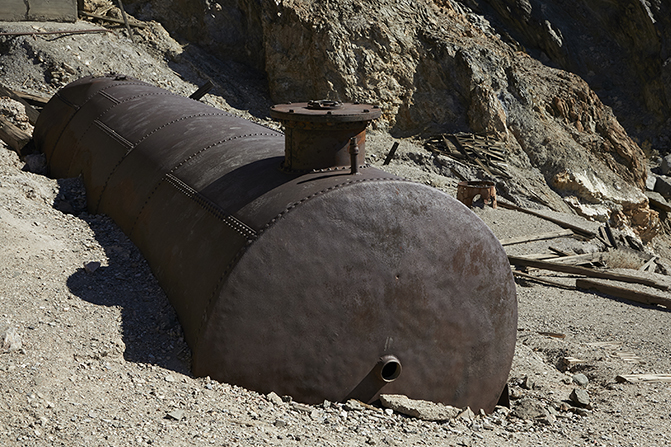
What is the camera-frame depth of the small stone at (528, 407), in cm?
563.3
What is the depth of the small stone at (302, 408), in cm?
446.1
